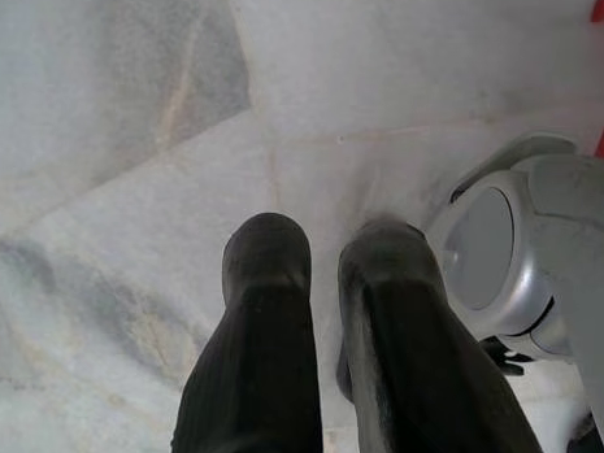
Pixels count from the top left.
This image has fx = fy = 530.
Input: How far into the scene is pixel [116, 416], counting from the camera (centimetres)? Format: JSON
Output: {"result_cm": 59.3}
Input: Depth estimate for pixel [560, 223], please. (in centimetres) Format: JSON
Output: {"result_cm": 22.5}
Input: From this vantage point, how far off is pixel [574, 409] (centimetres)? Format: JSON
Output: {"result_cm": 58.6}
